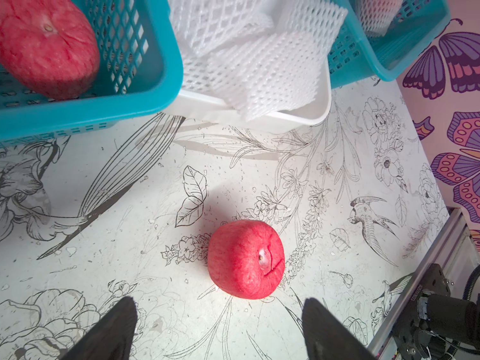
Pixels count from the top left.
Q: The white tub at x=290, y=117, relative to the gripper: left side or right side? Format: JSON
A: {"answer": "right"}
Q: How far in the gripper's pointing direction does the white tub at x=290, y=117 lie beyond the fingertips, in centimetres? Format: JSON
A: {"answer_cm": 18.5}
